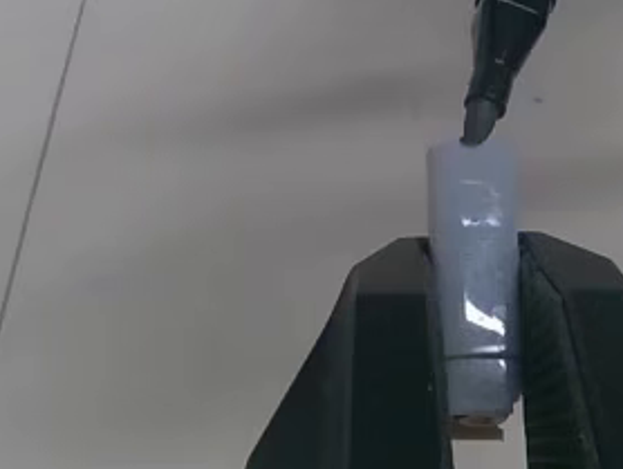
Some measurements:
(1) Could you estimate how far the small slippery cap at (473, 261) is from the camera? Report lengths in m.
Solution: 0.092
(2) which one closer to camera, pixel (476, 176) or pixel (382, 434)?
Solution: pixel (382, 434)
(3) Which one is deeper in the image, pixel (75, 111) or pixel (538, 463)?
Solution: pixel (75, 111)
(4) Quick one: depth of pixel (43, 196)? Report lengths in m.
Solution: 0.287
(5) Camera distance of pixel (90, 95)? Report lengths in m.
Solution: 0.304
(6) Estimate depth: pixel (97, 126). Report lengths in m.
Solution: 0.295
